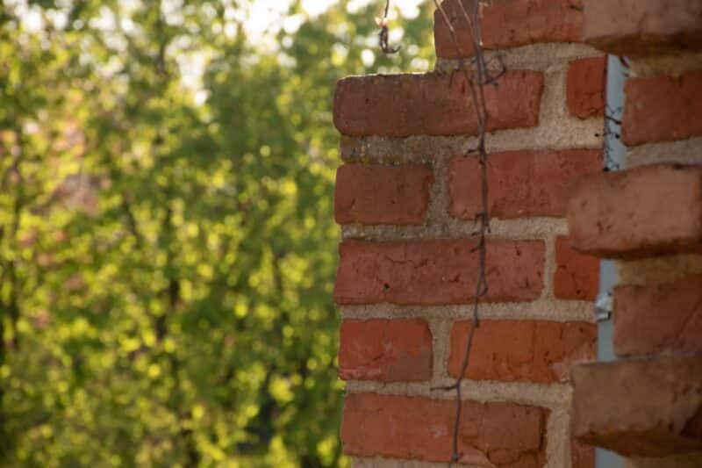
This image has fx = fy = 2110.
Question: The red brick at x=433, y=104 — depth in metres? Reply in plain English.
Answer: About 2.55 metres.

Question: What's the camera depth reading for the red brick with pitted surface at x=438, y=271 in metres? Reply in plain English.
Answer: It's about 2.52 metres away.

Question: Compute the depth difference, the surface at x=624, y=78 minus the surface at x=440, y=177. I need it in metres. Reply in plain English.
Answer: I'd say -0.34 metres.

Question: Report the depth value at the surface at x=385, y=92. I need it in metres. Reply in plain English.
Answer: I'd estimate 2.58 metres.

